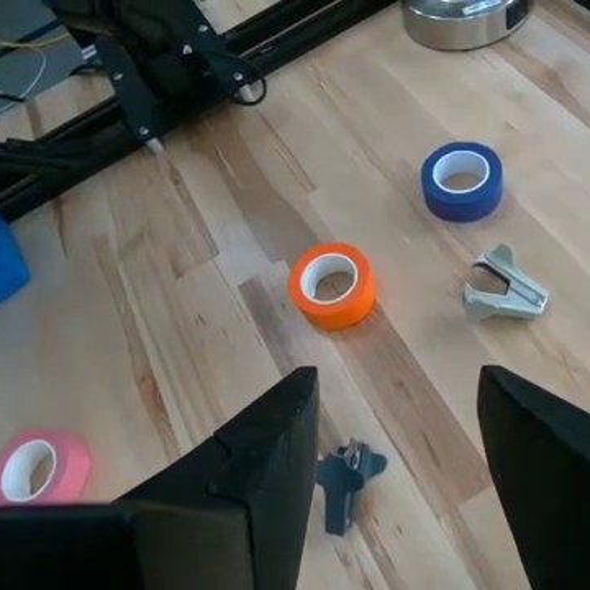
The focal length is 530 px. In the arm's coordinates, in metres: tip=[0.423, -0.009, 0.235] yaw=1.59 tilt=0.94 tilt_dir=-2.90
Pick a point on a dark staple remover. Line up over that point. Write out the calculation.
Dark staple remover: pixel (346, 477)
Spot straight below the gripper: (491, 536)
Offset right in the image ≈ -0.076 m
Offset up in the image ≈ 0.029 m
Image right, in the arm's axes = (cos(yaw), sin(yaw)) = (cos(1.59), sin(1.59)) = (-0.019, 1.000)
Image up, in the arm's axes = (-sin(yaw), cos(yaw)) = (-1.000, -0.019)
Move = offset right × image right + offset up × image up = -0.076 × (-0.019, 1.000) + 0.029 × (-1.000, -0.019) = (-0.028, -0.077) m
Target = tip + move = (0.423, -0.009) + (-0.028, -0.077) = (0.395, -0.086) m
Length of the move = √((-0.028)² + (-0.077)²) = 0.082 m
Lined up to begin with (within 0.02 m)? 0.082 ≥ 0.02, so no
